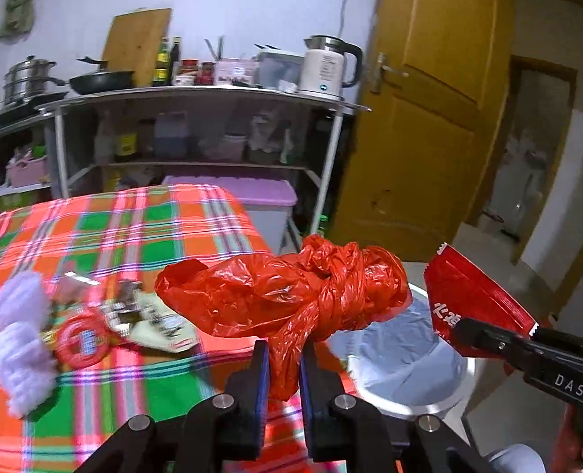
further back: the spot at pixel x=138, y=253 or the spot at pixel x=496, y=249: spot at pixel x=496, y=249
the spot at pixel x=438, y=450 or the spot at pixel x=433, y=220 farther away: spot at pixel x=433, y=220
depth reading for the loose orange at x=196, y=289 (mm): No loose orange in view.
